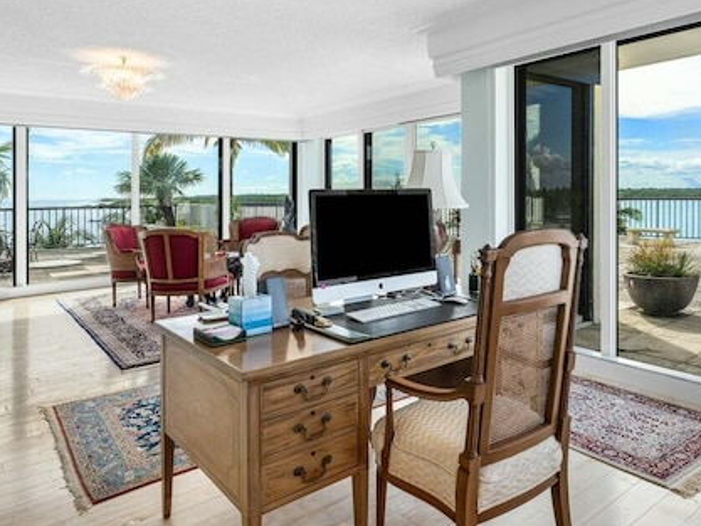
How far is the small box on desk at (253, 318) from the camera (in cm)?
193.8
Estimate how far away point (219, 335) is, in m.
1.820
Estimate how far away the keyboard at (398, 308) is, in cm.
228.3
